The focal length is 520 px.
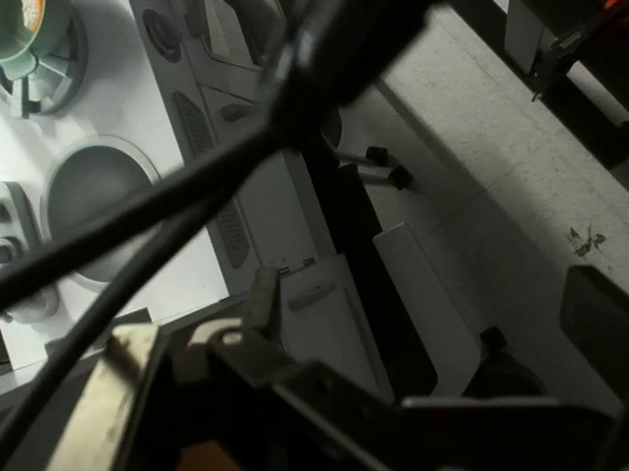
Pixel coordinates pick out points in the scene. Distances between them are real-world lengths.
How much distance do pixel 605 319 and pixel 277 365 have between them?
91 millimetres

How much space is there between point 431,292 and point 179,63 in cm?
40.7

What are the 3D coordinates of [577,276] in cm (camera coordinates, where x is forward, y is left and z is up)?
(15.0, -7.7, -1.2)

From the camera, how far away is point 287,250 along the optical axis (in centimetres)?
64.2

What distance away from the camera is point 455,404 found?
0.096 meters

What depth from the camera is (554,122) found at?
119.5cm

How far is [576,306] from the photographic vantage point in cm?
15.0

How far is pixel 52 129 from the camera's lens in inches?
22.02

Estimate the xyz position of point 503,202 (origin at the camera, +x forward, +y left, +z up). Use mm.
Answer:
(1241, -458, 81)

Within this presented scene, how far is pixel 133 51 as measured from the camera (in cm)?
52.0

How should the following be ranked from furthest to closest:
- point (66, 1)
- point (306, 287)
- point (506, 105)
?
1. point (506, 105)
2. point (306, 287)
3. point (66, 1)

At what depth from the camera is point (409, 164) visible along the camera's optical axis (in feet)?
4.274

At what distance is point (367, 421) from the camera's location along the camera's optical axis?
83mm

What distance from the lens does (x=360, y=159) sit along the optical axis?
113.4cm

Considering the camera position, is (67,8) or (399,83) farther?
(399,83)

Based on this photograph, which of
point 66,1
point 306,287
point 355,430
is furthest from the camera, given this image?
point 306,287

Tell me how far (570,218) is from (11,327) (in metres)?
1.123

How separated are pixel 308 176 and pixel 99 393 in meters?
0.730

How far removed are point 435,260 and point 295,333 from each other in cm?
78.2

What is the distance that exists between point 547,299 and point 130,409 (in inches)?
50.65

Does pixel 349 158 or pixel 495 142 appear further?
pixel 495 142

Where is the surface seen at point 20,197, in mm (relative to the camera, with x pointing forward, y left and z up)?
(565, 313, 41)
